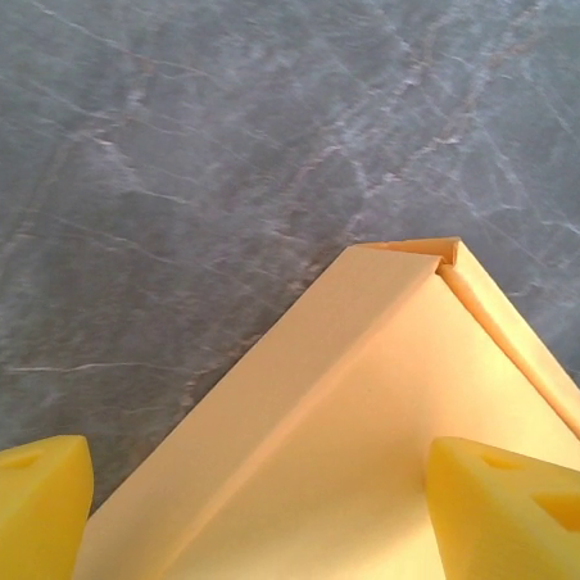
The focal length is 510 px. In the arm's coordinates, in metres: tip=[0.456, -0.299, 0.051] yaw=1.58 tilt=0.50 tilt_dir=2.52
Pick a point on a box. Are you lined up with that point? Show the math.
Box: at (361, 402)
Where the gripper would land: (258, 460)
Error right in the image ≈ 0.018 m
Error up in the image ≈ 0.012 m
Image right, in the arm's axes = (cos(yaw), sin(yaw)) = (cos(1.58), sin(1.58)) = (-0.009, 1.000)
Image up, in the arm's axes = (-sin(yaw), cos(yaw)) = (-1.000, -0.009)
Move = error right × image right + error up × image up = 0.018 × (-0.009, 1.000) + 0.012 × (-1.000, -0.009) = (-0.012, 0.018) m
New position = tip + move = (0.456, -0.299) + (-0.012, 0.018) = (0.444, -0.281) m
Length of the move = √((-0.012)² + 0.018²) = 0.022 m
Lined up (within 0.02 m)? 0.022 ≥ 0.02, so no
